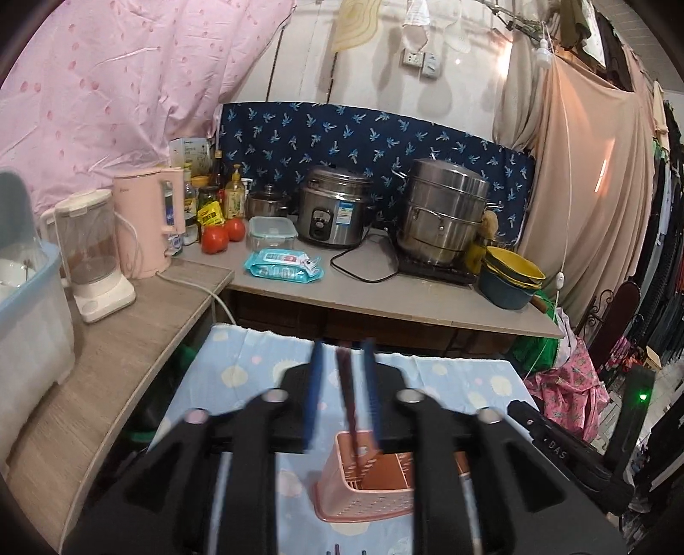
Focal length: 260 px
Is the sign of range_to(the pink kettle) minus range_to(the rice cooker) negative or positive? negative
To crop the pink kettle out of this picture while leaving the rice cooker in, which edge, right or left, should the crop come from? left
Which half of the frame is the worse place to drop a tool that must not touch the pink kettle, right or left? left
